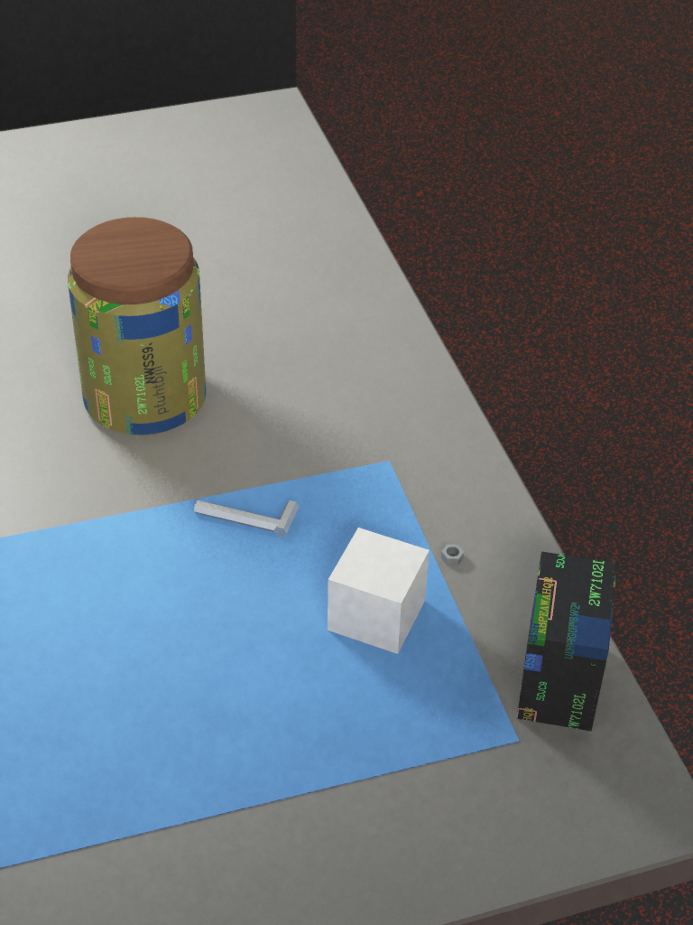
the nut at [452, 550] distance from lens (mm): 1026
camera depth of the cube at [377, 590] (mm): 939
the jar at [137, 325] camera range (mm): 1028
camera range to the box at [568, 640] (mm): 876
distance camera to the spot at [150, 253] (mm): 1038
